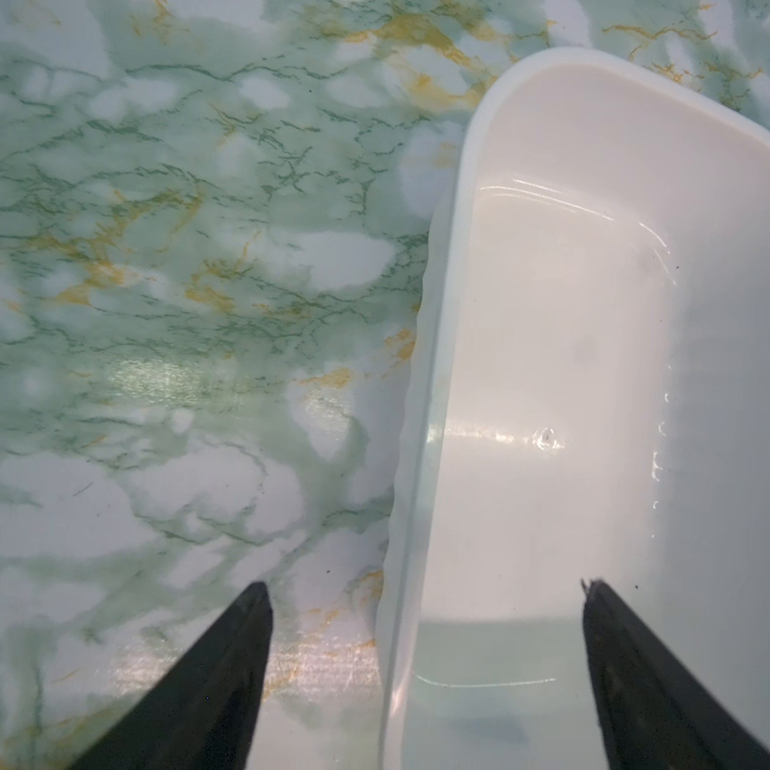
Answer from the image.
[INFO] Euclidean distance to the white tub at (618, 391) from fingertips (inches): 6.3
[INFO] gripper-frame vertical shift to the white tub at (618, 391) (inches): down: 0.9
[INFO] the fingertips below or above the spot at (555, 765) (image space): above
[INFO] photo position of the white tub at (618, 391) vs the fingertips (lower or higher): higher
